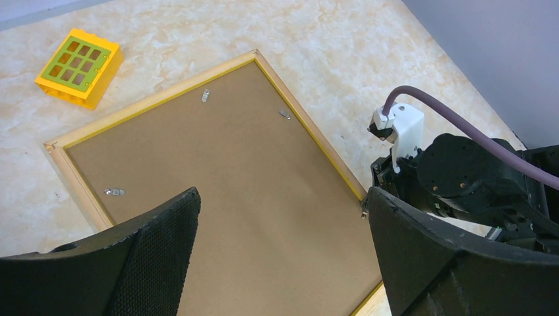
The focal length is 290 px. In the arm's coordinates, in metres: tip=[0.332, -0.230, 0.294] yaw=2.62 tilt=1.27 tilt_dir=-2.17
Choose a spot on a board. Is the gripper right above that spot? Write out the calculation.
Board: pixel (284, 258)
Where the gripper would land: (234, 243)
Offset right in the image ≈ 0.071 m
Offset up in the image ≈ -0.018 m
Image right, in the arm's axes = (cos(yaw), sin(yaw)) = (cos(2.62), sin(2.62)) = (-0.867, 0.498)
Image up, in the arm's axes = (-sin(yaw), cos(yaw)) = (-0.498, -0.867)
Move = offset right × image right + offset up × image up = 0.071 × (-0.867, 0.498) + (-0.018) × (-0.498, -0.867) = (-0.053, 0.051) m
Goal = tip + move = (0.332, -0.230) + (-0.053, 0.051) = (0.279, -0.179) m
Length of the move = √((-0.053)² + 0.051²) = 0.074 m
Lined up (within 0.02 m)? 0.074 ≥ 0.02, so no
